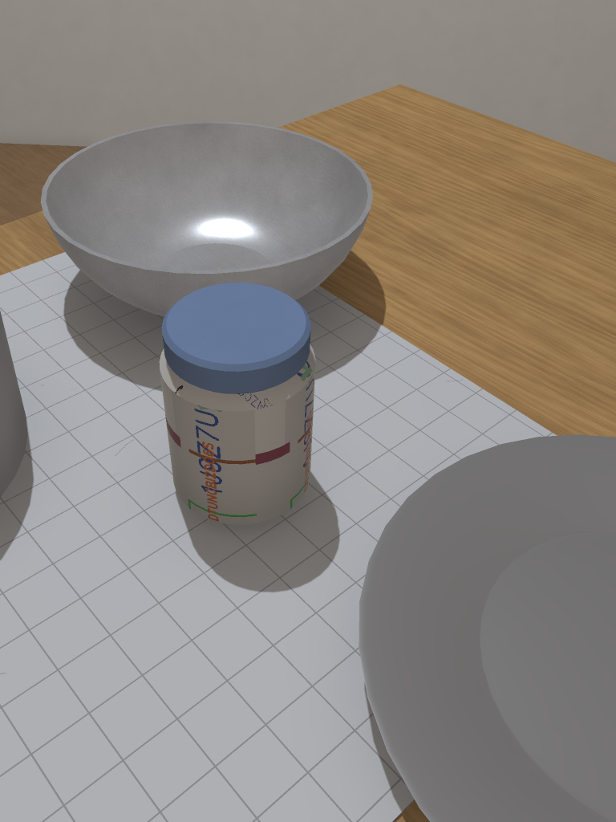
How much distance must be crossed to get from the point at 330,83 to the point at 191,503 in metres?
2.41

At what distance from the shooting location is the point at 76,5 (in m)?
2.37

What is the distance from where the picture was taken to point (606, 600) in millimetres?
333

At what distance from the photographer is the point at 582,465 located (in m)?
0.38

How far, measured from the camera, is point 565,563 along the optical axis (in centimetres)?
34.6

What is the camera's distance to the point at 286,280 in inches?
16.52

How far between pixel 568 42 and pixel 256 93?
0.98 m

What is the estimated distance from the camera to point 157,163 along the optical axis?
54.1cm

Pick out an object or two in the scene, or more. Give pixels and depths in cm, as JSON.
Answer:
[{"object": "jar", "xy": [238, 400], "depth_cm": 30.8}]

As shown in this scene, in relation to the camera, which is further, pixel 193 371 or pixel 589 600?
pixel 589 600

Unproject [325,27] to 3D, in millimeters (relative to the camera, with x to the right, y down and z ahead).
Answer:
(53, -1170, 2394)

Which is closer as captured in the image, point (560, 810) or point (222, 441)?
point (560, 810)

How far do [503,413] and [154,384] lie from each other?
19.2cm

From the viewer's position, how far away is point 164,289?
410 millimetres

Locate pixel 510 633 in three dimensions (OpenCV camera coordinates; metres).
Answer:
(0.082, 0.091, 0.319)

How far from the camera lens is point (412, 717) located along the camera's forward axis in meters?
0.28

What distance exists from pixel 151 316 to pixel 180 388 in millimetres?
181

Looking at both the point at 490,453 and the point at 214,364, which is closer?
the point at 214,364
